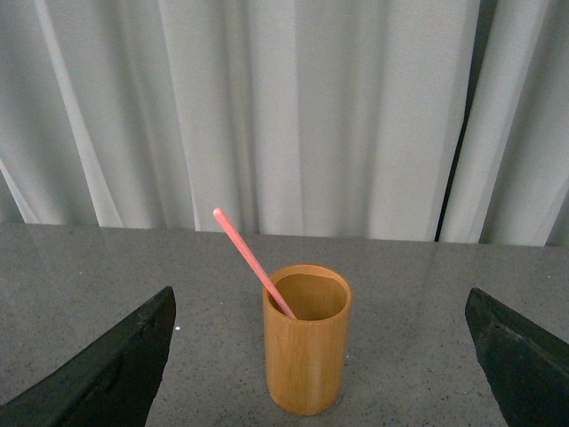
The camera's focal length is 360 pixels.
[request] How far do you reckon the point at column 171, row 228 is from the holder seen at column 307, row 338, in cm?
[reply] The real-world distance between the point at column 171, row 228 and the holder seen at column 307, row 338 is approximately 50.4cm.
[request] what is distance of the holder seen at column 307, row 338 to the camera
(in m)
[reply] The depth of the holder seen at column 307, row 338 is 0.298m.
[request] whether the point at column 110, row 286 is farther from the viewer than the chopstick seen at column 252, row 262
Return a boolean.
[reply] True
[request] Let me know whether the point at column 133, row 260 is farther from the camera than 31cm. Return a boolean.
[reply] True
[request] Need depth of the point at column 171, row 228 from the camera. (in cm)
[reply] The estimated depth of the point at column 171, row 228 from the camera is 72.7cm.
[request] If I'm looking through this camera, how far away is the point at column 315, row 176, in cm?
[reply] The camera sees the point at column 315, row 176 at a depth of 58.7cm.
